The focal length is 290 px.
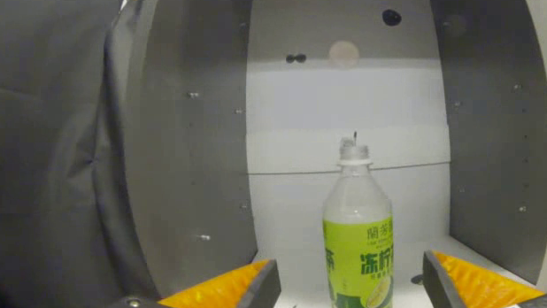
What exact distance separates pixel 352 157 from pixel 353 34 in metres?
0.353

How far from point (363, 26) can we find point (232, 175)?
0.386m

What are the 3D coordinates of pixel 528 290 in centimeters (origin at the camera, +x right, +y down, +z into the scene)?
(9.8, 7.5, 7.0)

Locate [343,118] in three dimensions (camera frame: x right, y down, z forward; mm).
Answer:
(123, -71, 482)

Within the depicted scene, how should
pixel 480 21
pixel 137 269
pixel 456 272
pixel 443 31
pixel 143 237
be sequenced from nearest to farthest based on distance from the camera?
pixel 456 272 → pixel 143 237 → pixel 480 21 → pixel 443 31 → pixel 137 269

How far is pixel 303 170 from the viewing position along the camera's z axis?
0.497m

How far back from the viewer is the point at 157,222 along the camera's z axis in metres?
0.224

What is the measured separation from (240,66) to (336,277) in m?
0.389

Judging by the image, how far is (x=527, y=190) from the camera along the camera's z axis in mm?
234

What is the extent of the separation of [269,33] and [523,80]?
0.439 metres

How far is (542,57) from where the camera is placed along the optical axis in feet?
0.579

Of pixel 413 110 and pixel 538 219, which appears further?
pixel 413 110

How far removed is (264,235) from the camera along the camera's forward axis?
20.33 inches

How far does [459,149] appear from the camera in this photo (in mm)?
414

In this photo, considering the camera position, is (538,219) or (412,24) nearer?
(538,219)

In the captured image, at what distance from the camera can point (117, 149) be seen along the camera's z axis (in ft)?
3.005

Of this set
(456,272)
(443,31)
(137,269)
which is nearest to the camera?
(456,272)

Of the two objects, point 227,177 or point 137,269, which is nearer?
point 227,177

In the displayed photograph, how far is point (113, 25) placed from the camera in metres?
0.980

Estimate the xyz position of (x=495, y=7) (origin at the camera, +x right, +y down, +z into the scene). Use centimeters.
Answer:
(28.3, -21.3, 23.7)

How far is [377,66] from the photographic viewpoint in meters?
0.467

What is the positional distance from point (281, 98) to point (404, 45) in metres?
0.263

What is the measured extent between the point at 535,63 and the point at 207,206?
42.1 cm
